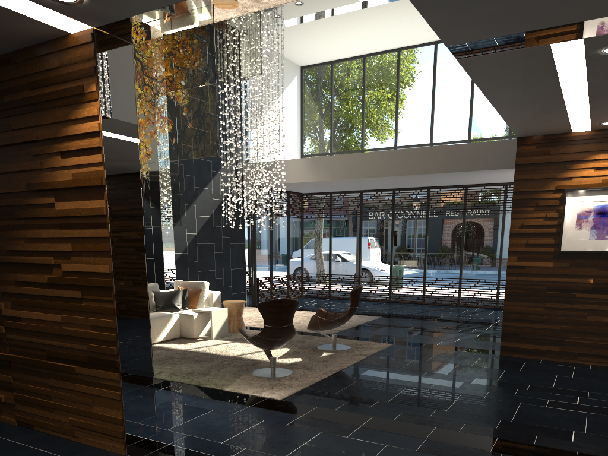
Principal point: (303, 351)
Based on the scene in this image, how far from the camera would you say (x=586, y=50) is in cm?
352

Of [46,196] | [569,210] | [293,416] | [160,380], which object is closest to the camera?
[46,196]

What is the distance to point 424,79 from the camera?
38.7ft

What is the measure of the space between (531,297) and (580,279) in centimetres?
60

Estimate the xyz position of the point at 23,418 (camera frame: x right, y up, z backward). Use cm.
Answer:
(-233, -56, -424)

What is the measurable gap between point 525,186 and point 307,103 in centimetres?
854

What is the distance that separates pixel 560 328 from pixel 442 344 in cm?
171

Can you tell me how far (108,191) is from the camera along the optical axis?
3.36 m

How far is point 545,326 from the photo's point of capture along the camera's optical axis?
21.8 ft

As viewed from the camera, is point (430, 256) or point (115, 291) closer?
point (115, 291)

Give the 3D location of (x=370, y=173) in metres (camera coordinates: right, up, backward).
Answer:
(1.35, 3.63, -10.44)

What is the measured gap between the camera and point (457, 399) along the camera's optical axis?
5042mm

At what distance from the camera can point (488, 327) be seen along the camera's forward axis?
30.5 feet

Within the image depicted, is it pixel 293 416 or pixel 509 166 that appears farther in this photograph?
pixel 509 166

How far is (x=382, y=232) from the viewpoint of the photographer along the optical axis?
12.9m

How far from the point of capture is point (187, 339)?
317 inches

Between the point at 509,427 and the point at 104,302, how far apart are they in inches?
131

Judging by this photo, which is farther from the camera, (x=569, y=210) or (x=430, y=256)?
(x=430, y=256)

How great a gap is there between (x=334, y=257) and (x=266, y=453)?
1054cm

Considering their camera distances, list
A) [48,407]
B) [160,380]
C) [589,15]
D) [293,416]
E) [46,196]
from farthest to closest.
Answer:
[160,380], [293,416], [48,407], [46,196], [589,15]

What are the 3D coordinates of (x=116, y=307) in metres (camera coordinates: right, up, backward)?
(-1.29, 0.30, -3.50)

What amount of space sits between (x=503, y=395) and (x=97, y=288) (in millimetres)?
3898

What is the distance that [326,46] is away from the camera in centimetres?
1183
